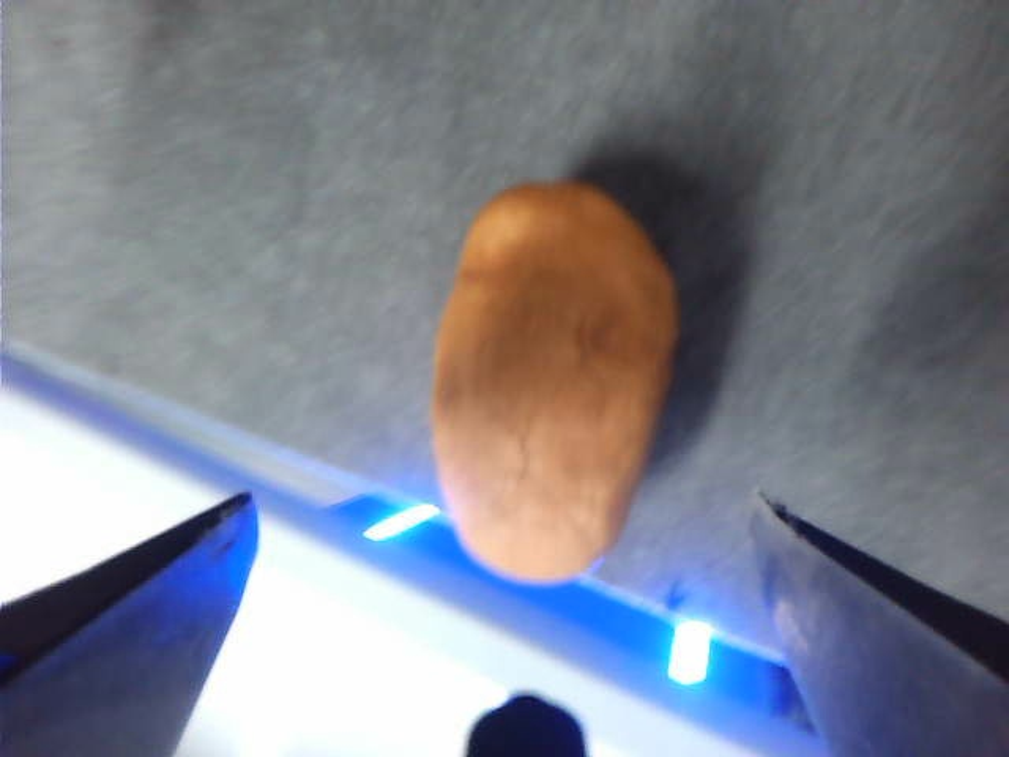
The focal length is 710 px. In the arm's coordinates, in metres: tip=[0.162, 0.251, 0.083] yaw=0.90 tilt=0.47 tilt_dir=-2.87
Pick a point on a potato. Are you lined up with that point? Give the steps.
Potato: pixel (555, 380)
Where the gripper would land: (559, 482)
Error right in the picture ≈ -0.001 m
Error up in the picture ≈ 0.024 m
Picture right, in the arm's axes = (cos(yaw), sin(yaw)) = (cos(0.90), sin(0.90)) = (0.622, 0.783)
Picture up, in the arm's axes = (-sin(yaw), cos(yaw)) = (-0.783, 0.622)
Move = error right × picture right + error up × picture up = -0.001 × (0.622, 0.783) + 0.024 × (-0.783, 0.622) = (-0.019, 0.014) m
New position = tip + move = (0.162, 0.251) + (-0.019, 0.014) = (0.143, 0.265) m
Length of the move = √((-0.019)² + 0.014²) = 0.024 m
Lined up (within 0.02 m)? 0.024 ≥ 0.02, so no
